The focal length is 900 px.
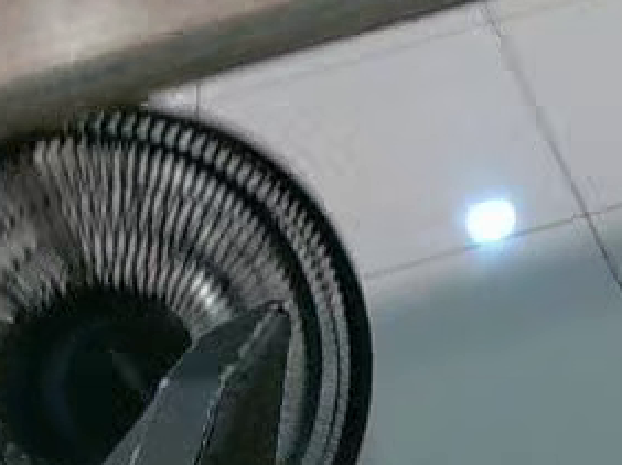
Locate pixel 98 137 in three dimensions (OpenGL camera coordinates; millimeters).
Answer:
(-118, 54, -529)

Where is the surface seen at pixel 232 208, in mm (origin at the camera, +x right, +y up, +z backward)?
(-45, 15, -559)

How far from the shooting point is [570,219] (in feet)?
3.726

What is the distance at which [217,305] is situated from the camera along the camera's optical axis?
1.818ft

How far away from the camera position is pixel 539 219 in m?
1.152

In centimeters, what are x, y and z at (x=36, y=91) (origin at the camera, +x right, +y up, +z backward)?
(-7.6, 4.0, -26.8)

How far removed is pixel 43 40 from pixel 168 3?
0.126 feet

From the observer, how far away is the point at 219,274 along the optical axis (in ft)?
1.829

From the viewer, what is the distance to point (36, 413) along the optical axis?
511 mm

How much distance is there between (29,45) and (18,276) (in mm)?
267

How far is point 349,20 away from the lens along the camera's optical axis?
25.9cm

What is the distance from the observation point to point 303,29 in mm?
259

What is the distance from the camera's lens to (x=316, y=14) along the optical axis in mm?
255

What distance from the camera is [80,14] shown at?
0.281 m
